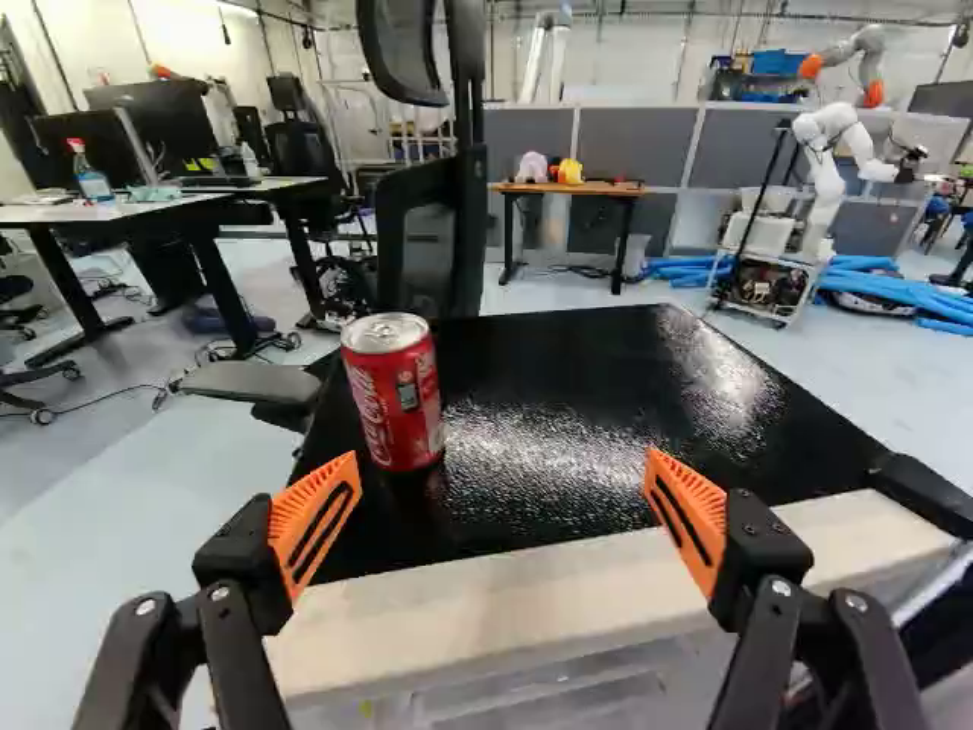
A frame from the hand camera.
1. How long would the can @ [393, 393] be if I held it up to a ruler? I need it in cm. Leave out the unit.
11.2
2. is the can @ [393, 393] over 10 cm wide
no
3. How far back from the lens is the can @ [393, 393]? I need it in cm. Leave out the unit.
23.1
